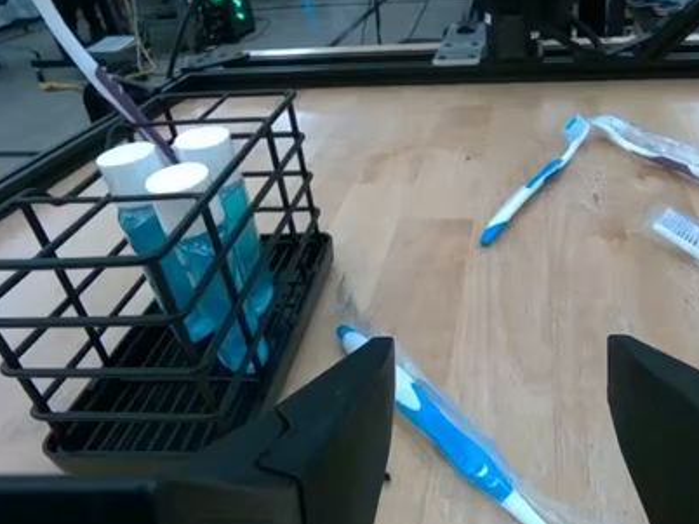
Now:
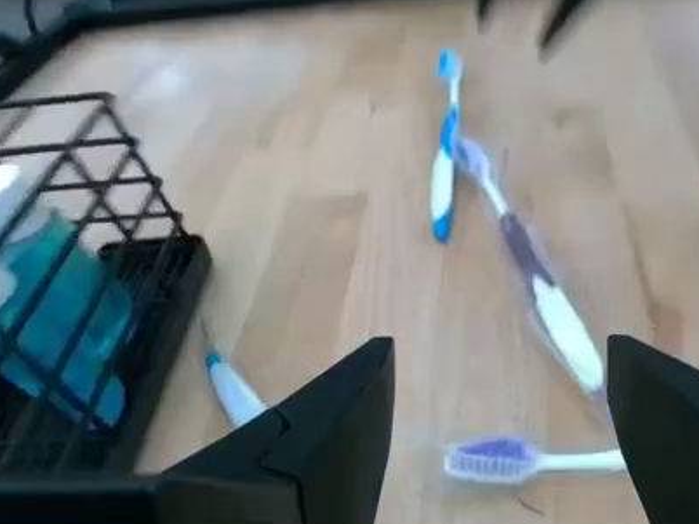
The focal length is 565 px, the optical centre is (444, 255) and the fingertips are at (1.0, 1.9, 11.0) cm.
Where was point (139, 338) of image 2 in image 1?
[283, 308]
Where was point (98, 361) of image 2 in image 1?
[257, 313]
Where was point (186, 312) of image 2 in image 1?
[318, 294]
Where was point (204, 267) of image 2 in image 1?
[330, 261]
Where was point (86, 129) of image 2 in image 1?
[277, 114]
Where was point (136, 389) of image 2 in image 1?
[281, 345]
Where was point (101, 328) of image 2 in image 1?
[259, 293]
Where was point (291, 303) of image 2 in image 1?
[410, 294]
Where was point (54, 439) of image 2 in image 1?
[220, 377]
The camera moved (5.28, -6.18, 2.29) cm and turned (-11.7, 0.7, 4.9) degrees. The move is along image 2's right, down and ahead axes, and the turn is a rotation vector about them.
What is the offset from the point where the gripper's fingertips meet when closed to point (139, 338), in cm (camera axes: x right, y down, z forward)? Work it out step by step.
Match in image 1: (283, 308)
Lens distortion: small
Corrected for the turn = (283, 308) rotated by (11.7, -0.7, -4.9) degrees = (276, 206)
Parallax in x = 276 - 139 = 137 px
Pixels from centre = 276 - 444 = -168 px
Depth = (focal length * move right - pixels from centre * move ahead) / parallax = (565 * 5.28 - (-168) * 2.29) / 137 = (2983.2 - (-384.72)) / 137 = 3367.92 / 137 = 24.6 cm
Right of the camera = (x - centre x) * depth / focal length = (139 - 444) * 24.6 / 565 = -13.3 cm
Down from the camera = (y - centre y) * depth / focal length = (338 - 255) * 24.6 / 565 = 3.6 cm
Offset = (right, down, depth) - fingertips = (-13.3, 3.6, 24.6) - (1.0, 1.9, 11.0) = (-14.3, 1.7, 13.6) cm
If I closed now, would that point be between the fingertips? no
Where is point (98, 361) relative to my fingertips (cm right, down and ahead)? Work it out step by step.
Match in image 1: (257, 313)
Lens distortion: small
Corrected for the turn = (257, 313) rotated by (11.7, -0.7, -4.9) degrees = (251, 213)
Parallax in x = 251 - 98 = 153 px
Pixels from centre = 251 - 444 = -193 px
Depth = (focal length * move right - pixels from centre * move ahead) / parallax = (565 * 5.28 - (-193) * 2.29) / 153 = (2983.2 - (-441.97)) / 153 = 3425.17 / 153 = 22.4 cm
Right of the camera ≈ -13.9 cm
Down from the camera ≈ 4.2 cm
Offset = (right, down, depth) - fingertips = (-13.9, 4.2, 22.4) - (1.0, 1.9, 11.0) = (-14.9, 2.3, 11.4) cm
If I closed now, would that point be between the fingertips? no
